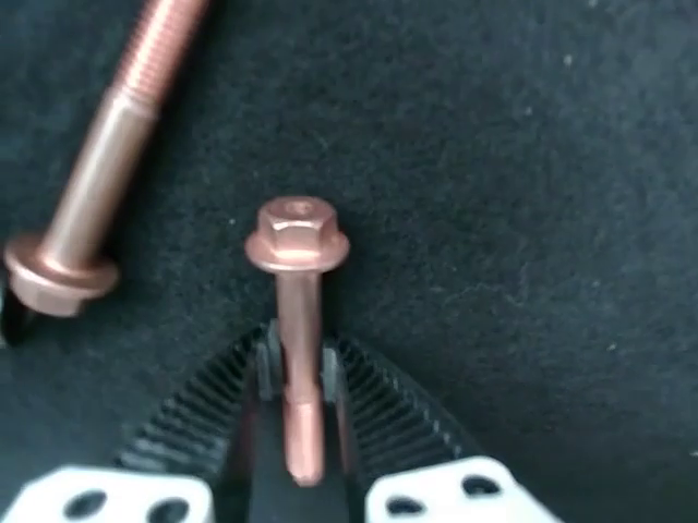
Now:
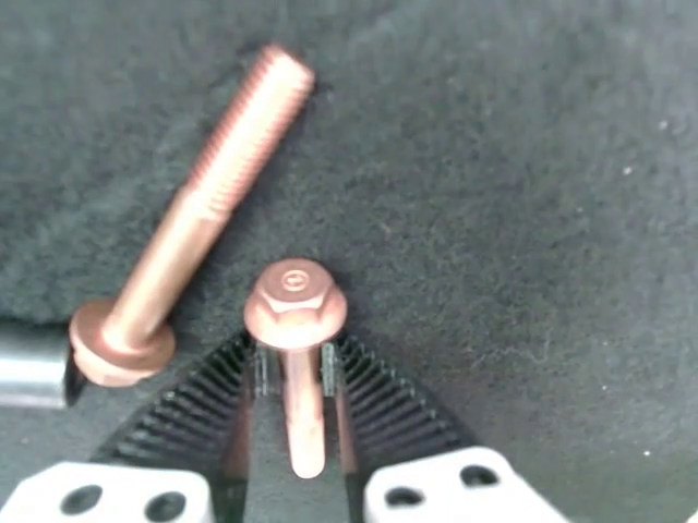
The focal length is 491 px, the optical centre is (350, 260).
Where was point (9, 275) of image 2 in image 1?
out of view
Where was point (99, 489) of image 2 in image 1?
on the gripper
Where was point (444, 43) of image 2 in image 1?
out of view
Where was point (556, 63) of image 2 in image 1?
out of view
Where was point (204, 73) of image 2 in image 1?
out of view
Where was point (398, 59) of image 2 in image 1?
out of view
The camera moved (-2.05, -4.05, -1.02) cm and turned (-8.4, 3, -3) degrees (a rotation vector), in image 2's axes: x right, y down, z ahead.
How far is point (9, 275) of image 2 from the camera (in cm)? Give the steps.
Same point in image 1: out of view, so can't triangulate
Estimated depth: about 13.3 cm
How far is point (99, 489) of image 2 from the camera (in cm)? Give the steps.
Same point in image 1: it moves with the camera, so can't triangulate
Estimated depth: about 7.3 cm
